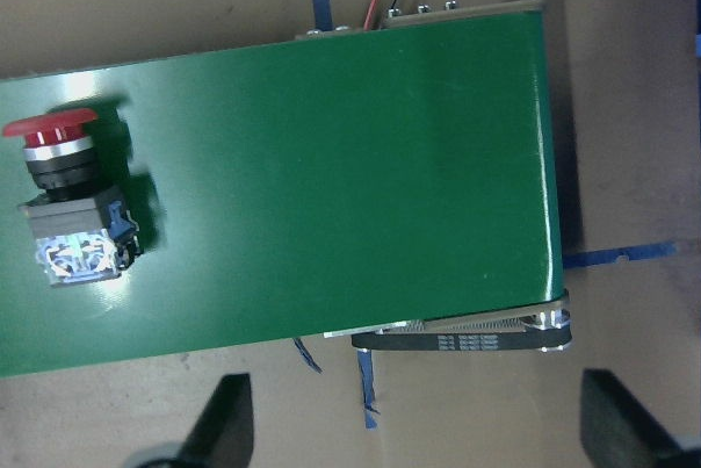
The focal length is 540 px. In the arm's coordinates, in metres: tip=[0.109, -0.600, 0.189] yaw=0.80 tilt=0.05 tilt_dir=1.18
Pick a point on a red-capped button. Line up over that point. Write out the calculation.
Red-capped button: at (55, 128)
Where the gripper would land: (386, 278)
Offset right in the image ≈ -0.150 m
Offset up in the image ≈ 0.081 m
Image right, in the arm's axes = (cos(yaw), sin(yaw)) = (cos(0.80), sin(0.80)) = (0.697, 0.717)
Image up, in the arm's axes = (-sin(yaw), cos(yaw)) = (-0.717, 0.697)
Move = offset right × image right + offset up × image up = -0.150 × (0.697, 0.717) + 0.081 × (-0.717, 0.697) = (-0.163, -0.051) m
Target = tip + move = (0.109, -0.600) + (-0.163, -0.051) = (-0.054, -0.651) m
Distance to move = √((-0.163)² + (-0.051)²) = 0.171 m
Lined up before moving (within 0.02 m)? 0.171 ≥ 0.02, so no
